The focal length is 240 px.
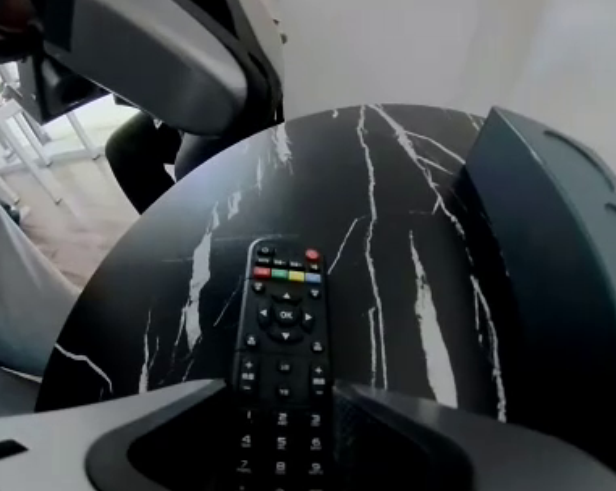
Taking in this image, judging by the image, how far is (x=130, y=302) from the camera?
0.451 feet

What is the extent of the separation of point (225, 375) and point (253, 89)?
130mm

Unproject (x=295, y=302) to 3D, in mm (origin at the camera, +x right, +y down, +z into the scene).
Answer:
(-6, 26, 110)

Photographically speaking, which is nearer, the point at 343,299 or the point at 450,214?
the point at 343,299

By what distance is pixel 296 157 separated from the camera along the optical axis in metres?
0.235

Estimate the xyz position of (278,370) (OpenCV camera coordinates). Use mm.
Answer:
(-12, 53, 95)

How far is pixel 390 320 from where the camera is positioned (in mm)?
139

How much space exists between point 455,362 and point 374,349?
0.050 meters

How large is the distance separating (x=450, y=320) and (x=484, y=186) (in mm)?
137

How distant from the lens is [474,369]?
0.120 m

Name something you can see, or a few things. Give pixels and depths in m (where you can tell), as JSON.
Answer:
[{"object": "black remote control", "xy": [282, 372], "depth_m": 0.095}, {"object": "dark teal container", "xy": [574, 291]}, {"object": "black marble table", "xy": [388, 180], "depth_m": 0.217}]

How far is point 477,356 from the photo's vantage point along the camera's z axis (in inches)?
4.90

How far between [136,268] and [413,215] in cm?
21.7

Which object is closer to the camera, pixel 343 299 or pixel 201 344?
pixel 201 344

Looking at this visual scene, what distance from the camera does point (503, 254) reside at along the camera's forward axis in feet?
0.544

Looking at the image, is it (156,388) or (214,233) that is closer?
(156,388)

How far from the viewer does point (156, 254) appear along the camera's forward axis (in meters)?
0.162

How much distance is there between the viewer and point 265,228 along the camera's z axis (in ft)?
0.588
